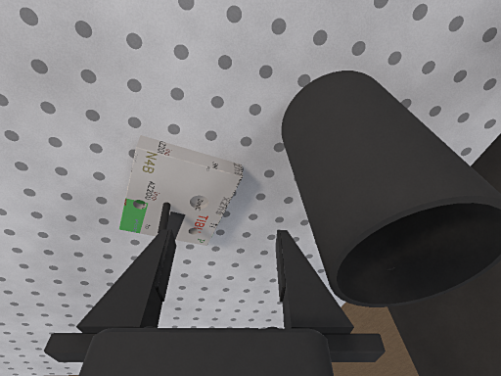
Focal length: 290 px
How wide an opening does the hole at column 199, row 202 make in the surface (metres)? 0.013
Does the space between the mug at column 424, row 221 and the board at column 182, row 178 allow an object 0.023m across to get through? yes
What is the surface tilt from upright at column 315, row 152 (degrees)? 0
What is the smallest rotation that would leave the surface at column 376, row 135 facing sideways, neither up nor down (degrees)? 0
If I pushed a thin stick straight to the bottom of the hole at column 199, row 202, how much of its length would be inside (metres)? 0.004
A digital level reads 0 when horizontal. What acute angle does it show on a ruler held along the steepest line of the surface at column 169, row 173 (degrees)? 0
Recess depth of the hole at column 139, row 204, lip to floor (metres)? 0.005
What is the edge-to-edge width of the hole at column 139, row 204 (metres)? 0.009
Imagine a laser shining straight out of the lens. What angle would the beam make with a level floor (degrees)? 48
